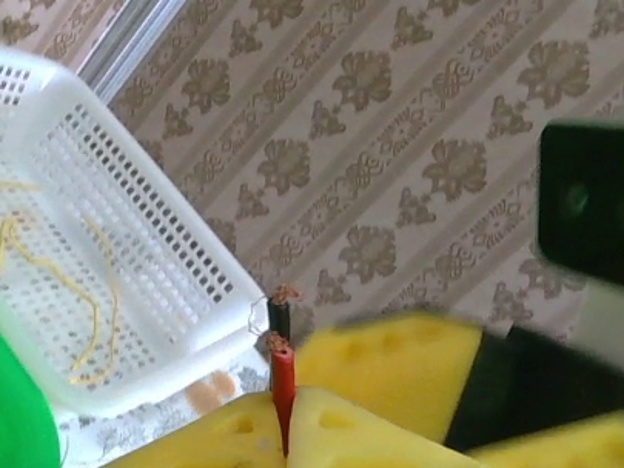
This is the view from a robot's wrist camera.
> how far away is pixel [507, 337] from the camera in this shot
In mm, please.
170
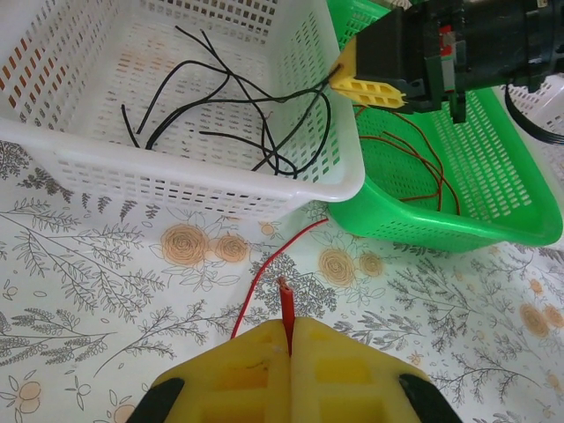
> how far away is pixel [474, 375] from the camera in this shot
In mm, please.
330
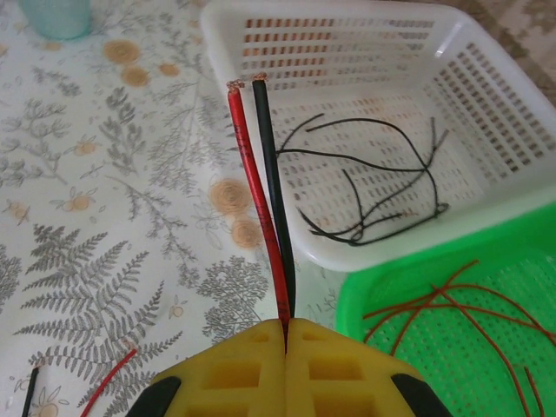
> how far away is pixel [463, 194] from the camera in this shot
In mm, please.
409
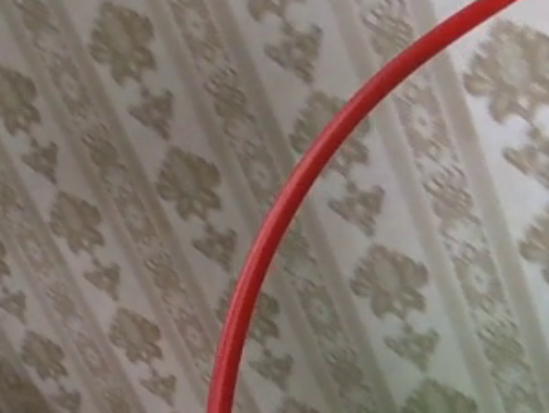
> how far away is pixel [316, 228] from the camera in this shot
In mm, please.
618
